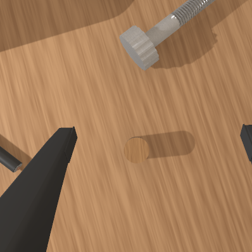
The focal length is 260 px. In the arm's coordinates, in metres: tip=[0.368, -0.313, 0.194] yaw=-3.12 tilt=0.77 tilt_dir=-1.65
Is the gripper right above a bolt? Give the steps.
Bolt: pixel (166, 27)
Where the gripper would land if it went straight down: (144, 130)
Gap right in the image ≈ 0.019 m
Gap up in the image ≈ 0.091 m
Image right, in the arm's axes = (cos(yaw), sin(yaw)) = (cos(-3.12), sin(-3.12)) = (-1.000, -0.022)
Image up, in the arm's axes = (-sin(yaw), cos(yaw)) = (0.022, -1.000)
Move = gap right × image right + gap up × image up = 0.019 × (-1.000, -0.022) + 0.091 × (0.022, -1.000) = (-0.017, -0.091) m
Target = tip + move = (0.368, -0.313) + (-0.017, -0.091) = (0.351, -0.404) m
Distance to move = √((-0.017)² + (-0.091)²) = 0.093 m
Lined up (within 0.02 m)? 0.093 ≥ 0.02, so no
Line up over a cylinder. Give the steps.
Cylinder: pixel (136, 150)
Where the gripper would land if it went straight down: (144, 130)
Gap right in the image ≈ -0.009 m
Gap up in the image ≈ -0.017 m
Image right, in the arm's axes = (cos(yaw), sin(yaw)) = (cos(-3.12), sin(-3.12)) = (-1.000, -0.022)
Image up, in the arm's axes = (-sin(yaw), cos(yaw)) = (0.022, -1.000)
Move = gap right × image right + gap up × image up = -0.009 × (-1.000, -0.022) + (-0.017) × (0.022, -1.000) = (0.009, 0.017) m
Target = tip + move = (0.368, -0.313) + (0.009, 0.017) = (0.377, -0.296) m
Distance to move = √(0.009² + 0.017²) = 0.019 m
Lined up before the move (within 0.02 m)? 0.019 < 0.02, so yes
